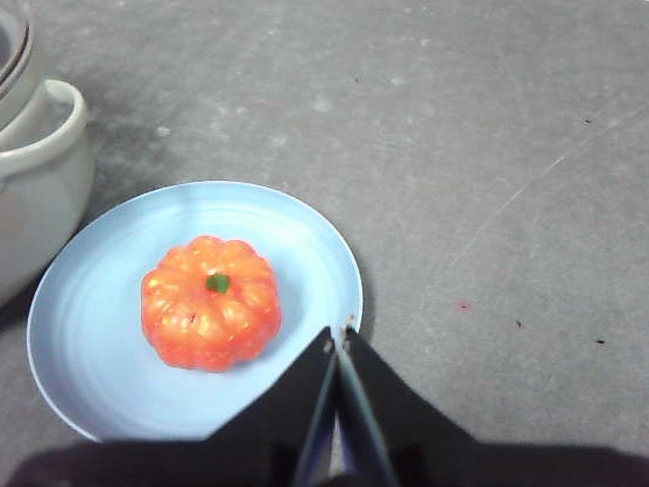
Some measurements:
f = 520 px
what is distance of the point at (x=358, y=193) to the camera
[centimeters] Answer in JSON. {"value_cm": 42.2}
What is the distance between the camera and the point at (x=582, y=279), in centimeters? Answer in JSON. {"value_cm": 37.5}
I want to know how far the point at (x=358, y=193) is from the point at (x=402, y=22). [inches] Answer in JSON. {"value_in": 11.0}
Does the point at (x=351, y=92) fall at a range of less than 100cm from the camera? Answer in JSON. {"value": true}
